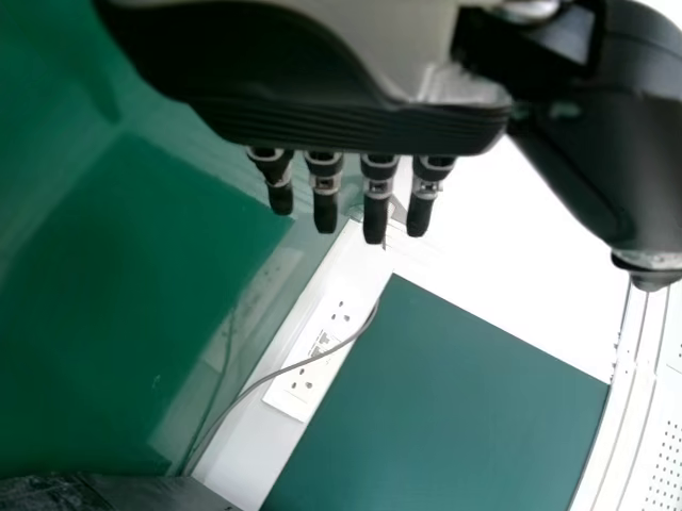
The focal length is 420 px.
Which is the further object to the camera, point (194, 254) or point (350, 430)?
point (350, 430)

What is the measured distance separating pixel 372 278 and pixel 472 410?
20.7 cm

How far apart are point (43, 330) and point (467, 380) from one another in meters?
0.450

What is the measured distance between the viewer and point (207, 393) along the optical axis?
1.159 feet

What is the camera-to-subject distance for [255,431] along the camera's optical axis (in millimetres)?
438

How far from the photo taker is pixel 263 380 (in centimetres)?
43.4

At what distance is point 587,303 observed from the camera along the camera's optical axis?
53.7cm

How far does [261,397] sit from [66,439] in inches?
10.85

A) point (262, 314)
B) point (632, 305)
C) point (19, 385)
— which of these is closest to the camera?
point (19, 385)

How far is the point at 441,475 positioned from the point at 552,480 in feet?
0.496

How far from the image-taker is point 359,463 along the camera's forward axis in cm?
43.6

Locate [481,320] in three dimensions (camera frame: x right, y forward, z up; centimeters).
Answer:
(16.6, 51.5, -10.5)

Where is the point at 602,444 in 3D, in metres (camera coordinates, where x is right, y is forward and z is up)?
(0.336, 0.458, -0.276)

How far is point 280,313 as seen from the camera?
45.4cm

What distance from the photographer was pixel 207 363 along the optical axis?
0.333m

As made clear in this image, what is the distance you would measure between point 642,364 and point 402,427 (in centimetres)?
37.2

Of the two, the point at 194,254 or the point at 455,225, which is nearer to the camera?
the point at 194,254

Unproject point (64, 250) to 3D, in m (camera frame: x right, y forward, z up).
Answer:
(-0.131, 0.163, -0.005)

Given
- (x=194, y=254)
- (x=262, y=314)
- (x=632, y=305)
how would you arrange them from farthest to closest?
1. (x=632, y=305)
2. (x=262, y=314)
3. (x=194, y=254)

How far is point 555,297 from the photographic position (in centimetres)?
53.7

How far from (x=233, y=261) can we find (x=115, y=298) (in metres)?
0.116

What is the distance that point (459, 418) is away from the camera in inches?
18.27

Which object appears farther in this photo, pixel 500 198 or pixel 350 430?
pixel 500 198
